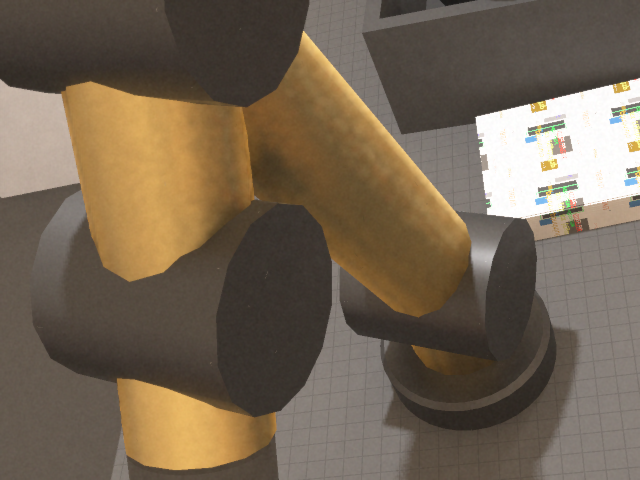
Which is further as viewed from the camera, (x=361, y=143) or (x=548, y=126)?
(x=548, y=126)

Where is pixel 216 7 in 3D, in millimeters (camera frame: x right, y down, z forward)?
(-36, -81, 363)

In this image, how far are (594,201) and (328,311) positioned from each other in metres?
0.358

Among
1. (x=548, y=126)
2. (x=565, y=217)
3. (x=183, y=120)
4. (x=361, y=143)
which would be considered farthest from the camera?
(x=548, y=126)

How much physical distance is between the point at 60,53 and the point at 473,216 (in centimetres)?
35.0

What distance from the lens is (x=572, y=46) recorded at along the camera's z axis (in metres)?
0.835

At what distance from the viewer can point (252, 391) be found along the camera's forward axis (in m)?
0.440

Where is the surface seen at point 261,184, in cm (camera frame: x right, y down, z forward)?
(-2.7, -2.6, 48.4)

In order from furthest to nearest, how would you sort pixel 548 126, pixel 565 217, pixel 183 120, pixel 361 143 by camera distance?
1. pixel 548 126
2. pixel 565 217
3. pixel 361 143
4. pixel 183 120

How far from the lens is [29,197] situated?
220.5cm

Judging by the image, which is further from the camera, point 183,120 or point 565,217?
point 565,217

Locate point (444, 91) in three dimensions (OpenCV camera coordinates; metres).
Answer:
(0.106, -0.126, 0.889)

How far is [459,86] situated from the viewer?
2.897 ft

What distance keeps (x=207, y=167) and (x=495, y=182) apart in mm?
451

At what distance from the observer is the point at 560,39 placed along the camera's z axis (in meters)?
0.831

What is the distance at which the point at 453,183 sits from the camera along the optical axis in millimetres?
879

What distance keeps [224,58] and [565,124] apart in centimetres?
52.1

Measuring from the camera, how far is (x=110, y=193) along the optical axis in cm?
41.3

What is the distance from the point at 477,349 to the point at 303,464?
0.582ft

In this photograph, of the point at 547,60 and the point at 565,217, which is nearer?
the point at 565,217

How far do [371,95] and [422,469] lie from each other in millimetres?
393

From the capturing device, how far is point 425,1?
3.390 feet

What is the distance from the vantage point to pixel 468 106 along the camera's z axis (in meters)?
0.900
